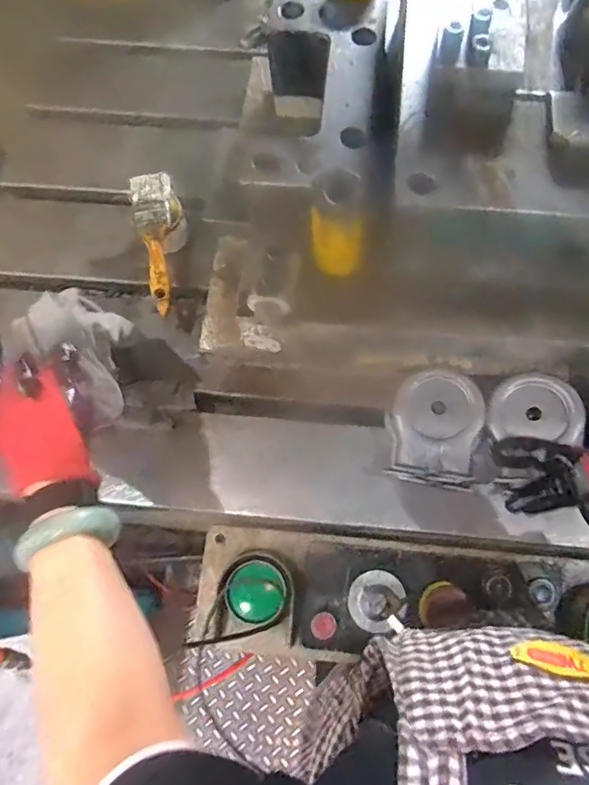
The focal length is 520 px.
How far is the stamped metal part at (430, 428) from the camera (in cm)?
57.2
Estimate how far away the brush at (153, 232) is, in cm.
65.2
